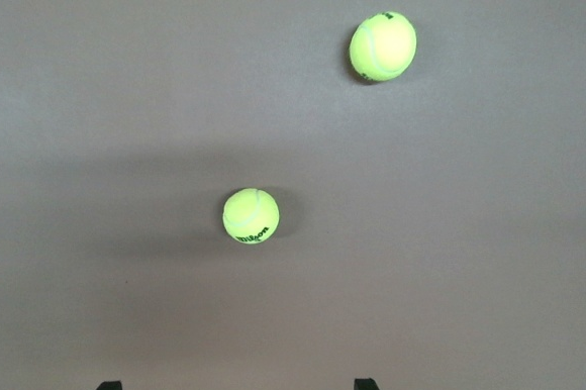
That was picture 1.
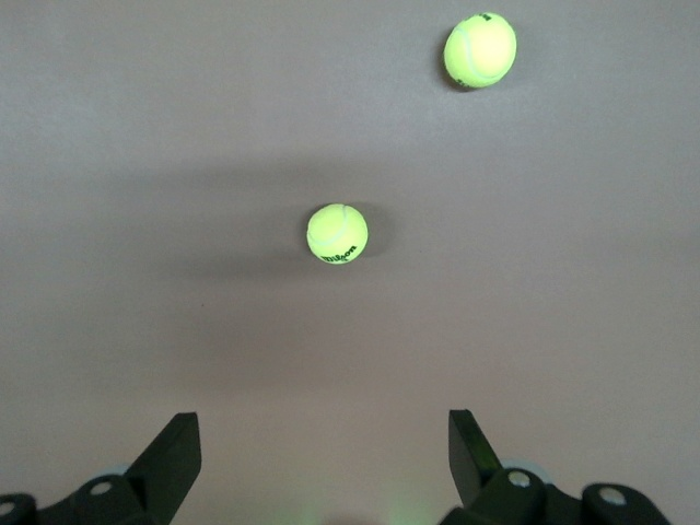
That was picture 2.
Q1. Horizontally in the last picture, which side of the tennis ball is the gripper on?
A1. Left

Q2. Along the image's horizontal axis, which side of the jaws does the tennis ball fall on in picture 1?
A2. Right

